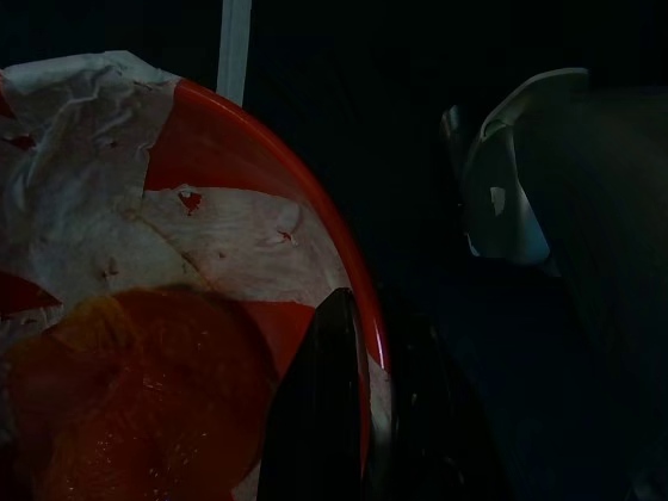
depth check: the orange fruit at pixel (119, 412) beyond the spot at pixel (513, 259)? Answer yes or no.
No.
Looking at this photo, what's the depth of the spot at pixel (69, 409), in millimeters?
126 millimeters.
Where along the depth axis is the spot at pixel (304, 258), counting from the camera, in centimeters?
12.4 centimeters.
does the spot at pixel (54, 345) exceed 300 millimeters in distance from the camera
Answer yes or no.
No.
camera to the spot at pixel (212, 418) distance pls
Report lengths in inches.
4.8 inches.
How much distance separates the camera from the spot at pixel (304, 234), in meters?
0.120 meters.
